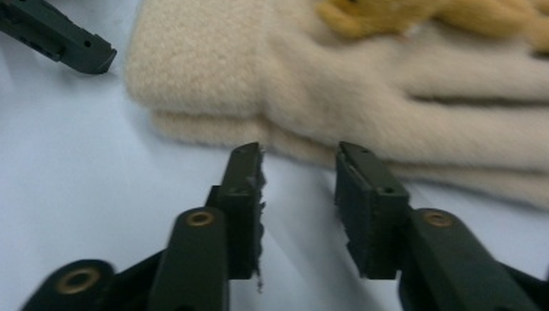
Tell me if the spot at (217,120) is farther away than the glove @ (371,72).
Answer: yep
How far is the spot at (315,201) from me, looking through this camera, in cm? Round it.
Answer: 12
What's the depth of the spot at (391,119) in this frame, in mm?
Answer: 97
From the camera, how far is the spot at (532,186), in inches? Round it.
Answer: 4
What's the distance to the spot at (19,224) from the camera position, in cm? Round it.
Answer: 12
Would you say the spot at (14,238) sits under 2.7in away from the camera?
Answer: nope
